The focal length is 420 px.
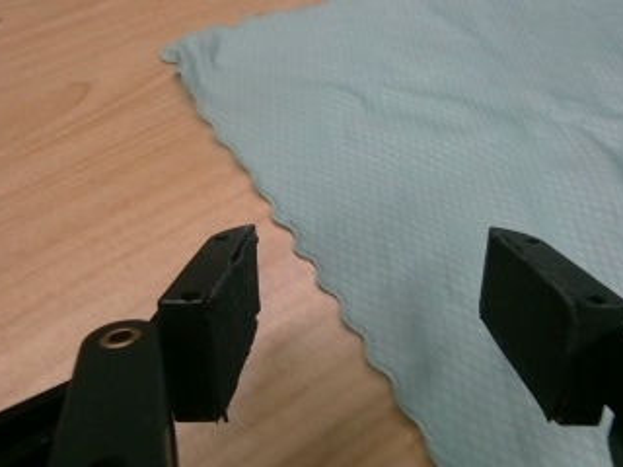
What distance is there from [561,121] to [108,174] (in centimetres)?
17.0

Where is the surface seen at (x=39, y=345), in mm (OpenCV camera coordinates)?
(-76, 31, 120)

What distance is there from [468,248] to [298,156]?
6.7cm

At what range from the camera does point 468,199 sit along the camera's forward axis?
142 millimetres

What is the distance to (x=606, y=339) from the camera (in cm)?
6.3

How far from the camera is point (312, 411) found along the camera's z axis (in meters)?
0.11

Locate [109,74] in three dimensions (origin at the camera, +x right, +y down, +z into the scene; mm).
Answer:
(-83, -65, 176)

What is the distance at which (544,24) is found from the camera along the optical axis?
19.1 centimetres

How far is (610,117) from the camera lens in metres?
0.16

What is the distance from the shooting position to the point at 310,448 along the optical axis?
10.6cm

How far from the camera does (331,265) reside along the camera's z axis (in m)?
0.13

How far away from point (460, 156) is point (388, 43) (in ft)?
0.22

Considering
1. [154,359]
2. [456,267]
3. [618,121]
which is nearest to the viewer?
[154,359]

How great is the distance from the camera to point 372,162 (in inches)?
5.95

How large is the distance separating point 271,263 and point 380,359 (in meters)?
0.04

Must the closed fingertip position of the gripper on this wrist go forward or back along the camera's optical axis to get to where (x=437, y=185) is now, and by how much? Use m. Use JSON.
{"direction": "forward", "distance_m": 0.033}

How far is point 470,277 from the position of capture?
0.13 meters

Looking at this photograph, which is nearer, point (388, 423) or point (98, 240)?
point (388, 423)

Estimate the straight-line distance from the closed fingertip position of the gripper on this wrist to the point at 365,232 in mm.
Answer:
25

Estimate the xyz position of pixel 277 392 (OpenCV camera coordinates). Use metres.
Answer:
(-0.009, 0.042, 0.113)

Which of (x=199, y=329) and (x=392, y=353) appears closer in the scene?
(x=199, y=329)

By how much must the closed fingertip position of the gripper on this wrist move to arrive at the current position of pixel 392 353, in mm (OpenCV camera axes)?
(8, 26, 4)

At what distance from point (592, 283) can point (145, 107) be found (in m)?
0.16

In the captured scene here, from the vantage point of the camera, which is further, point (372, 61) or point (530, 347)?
point (372, 61)

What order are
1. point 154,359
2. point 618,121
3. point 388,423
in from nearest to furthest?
point 154,359
point 388,423
point 618,121

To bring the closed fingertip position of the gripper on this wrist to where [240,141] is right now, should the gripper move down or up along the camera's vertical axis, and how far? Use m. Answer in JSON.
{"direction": "up", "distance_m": 0.042}

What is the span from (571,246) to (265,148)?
0.357 feet
